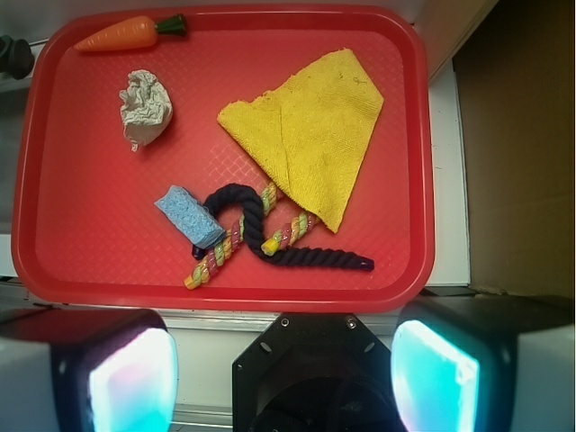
**Question:** Estimate depth: the point at x=279, y=121.
**Answer:** 0.287m

**Question:** Checking: how far is the point at x=366, y=108 from my camera right now?
**Answer:** 0.282m

**Question:** Work out whether the point at x=114, y=112 or the crumpled paper is the more distant one.
**Answer:** The point at x=114, y=112

**Question:** Can you see a red tray? Answer yes or no.
**Answer:** Yes

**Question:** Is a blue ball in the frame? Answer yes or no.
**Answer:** No

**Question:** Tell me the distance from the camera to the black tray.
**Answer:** Not in this picture

**Question:** Where in the image do you see the yellow cloth, and how far from the camera (in meters)?
**Answer:** x=310, y=135, 0.284m

**Question:** Give a pixel on a blue sponge, and its distance along the optical axis in meters.
**Answer:** x=190, y=217, 0.252m

